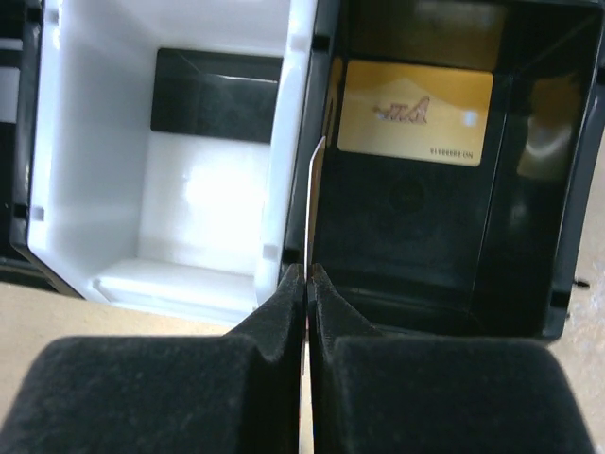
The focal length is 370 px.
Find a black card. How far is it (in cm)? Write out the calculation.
Pixel: (222, 95)
Edges: (210, 136), (219, 53)
Span in pixels = √((219 - 210)² + (136 - 53)²) = 83 px
Real span ≈ 5.2 cm
Depth = focal length · real span / span in pixels = 370 · 5.2 / 83 = 23.2 cm
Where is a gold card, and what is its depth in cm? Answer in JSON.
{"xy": [416, 113], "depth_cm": 22.3}
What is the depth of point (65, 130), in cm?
17.6
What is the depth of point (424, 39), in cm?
19.7
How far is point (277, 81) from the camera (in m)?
0.229
